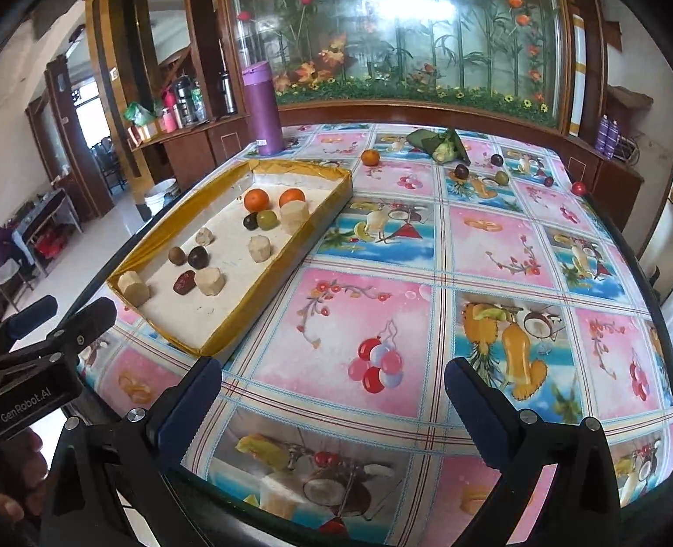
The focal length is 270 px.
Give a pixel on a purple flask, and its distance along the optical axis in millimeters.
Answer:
(264, 115), 495 millimeters

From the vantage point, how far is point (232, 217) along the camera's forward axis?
0.355 metres

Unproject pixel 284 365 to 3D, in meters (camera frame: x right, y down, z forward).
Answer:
(-0.039, 0.069, 0.191)

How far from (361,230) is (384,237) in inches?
1.16

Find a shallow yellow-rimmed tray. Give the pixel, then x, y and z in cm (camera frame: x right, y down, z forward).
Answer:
(332, 193), at (-0.4, -9.0, 29.5)

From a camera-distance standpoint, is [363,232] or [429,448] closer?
[429,448]

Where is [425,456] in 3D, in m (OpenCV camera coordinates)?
(0.056, 0.113, 0.132)

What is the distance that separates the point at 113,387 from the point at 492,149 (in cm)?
73.5

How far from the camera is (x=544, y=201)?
344mm

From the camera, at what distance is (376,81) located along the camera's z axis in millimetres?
1113

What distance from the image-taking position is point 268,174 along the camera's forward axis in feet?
1.304

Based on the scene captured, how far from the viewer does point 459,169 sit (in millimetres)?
388

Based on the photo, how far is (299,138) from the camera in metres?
0.603

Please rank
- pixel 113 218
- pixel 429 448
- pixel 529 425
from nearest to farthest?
pixel 529 425
pixel 429 448
pixel 113 218

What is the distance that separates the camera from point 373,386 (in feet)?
0.572

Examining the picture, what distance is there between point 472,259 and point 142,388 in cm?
34.3

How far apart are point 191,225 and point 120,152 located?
2276mm

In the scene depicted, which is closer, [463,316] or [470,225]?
[463,316]

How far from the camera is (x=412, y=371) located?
18.0 centimetres

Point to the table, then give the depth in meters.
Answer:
(484,260), 0.257 meters
